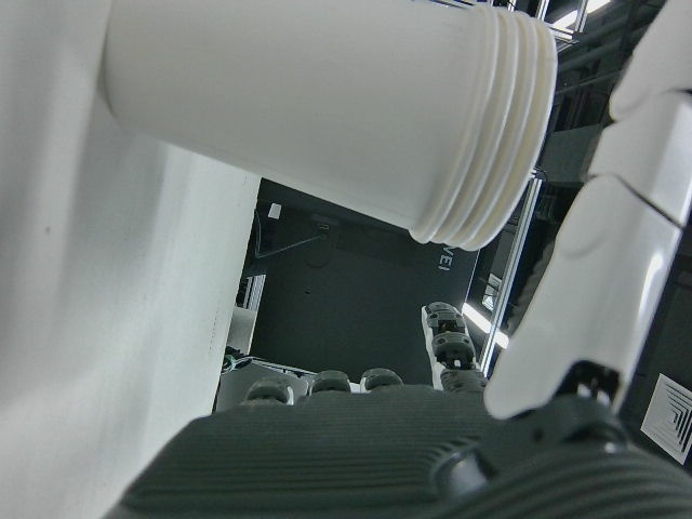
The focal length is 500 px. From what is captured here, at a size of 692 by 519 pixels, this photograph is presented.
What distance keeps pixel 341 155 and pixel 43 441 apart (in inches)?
5.35

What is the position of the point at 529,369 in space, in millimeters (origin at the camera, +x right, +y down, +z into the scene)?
(30, 17, 82)

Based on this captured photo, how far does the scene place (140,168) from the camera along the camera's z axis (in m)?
0.20

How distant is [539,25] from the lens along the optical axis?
5.95 inches

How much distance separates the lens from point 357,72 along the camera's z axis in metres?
0.14

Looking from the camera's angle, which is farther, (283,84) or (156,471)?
(283,84)

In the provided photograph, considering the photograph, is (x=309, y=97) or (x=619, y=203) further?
(x=309, y=97)

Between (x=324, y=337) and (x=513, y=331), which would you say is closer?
(x=513, y=331)

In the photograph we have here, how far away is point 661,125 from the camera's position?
80mm

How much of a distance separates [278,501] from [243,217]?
1.492 feet

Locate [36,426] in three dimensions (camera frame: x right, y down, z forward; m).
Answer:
(-0.098, 0.052, 0.158)

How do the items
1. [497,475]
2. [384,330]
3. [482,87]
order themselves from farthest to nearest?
[384,330]
[482,87]
[497,475]

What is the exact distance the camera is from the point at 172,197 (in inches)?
9.79

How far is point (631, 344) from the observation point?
7.7 centimetres

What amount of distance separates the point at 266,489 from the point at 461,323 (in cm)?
15.3

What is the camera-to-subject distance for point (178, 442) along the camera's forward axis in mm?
85

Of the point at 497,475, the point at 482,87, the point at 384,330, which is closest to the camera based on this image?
the point at 497,475

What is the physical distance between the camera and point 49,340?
0.504 feet

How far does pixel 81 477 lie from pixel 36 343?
0.10 metres

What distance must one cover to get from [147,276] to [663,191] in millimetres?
216

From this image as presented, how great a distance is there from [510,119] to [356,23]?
0.05m

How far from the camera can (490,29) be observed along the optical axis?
145mm

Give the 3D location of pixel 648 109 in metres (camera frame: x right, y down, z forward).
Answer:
(0.050, -0.025, 0.083)
